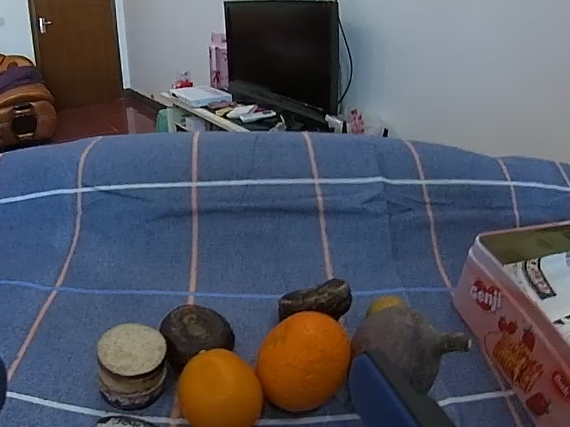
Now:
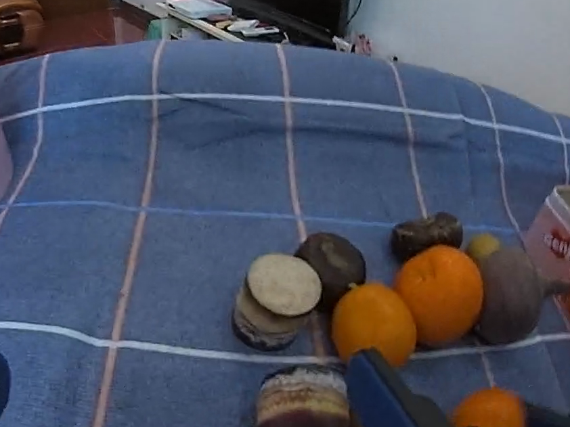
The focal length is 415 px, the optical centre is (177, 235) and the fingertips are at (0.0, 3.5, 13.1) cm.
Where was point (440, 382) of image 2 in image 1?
out of view
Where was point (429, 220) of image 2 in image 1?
[313, 288]
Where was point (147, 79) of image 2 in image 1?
[74, 174]
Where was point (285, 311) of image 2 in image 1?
[123, 372]
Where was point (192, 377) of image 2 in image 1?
[52, 425]
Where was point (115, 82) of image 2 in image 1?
[49, 178]
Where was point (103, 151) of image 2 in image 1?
[36, 241]
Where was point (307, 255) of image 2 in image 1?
[168, 326]
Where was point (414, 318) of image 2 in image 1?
[260, 383]
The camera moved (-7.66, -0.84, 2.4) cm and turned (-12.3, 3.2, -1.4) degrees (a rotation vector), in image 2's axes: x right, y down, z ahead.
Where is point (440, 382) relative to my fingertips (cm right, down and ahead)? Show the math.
In image 1: out of view, so can't triangulate
Estimated depth ≈ 15.2 cm
Right of the camera ≈ 12.0 cm
Down from the camera ≈ 6.7 cm
Offset = (right, down, depth) - fingertips = (12.0, 6.7, 15.2) - (0.0, 3.5, 13.1) = (12.0, 3.2, 2.1) cm
Between the fingers? no
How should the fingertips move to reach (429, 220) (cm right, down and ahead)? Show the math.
In image 1: (313, 288)
Lens distortion: too large to triangulate
Estimated depth ≈ 19.5 cm
Right of the camera ≈ 13.7 cm
Down from the camera ≈ -0.8 cm
Offset = (right, down, depth) - fingertips = (13.7, -0.8, 19.5) - (0.0, 3.5, 13.1) = (13.7, -4.3, 6.4) cm
Between the fingers? no
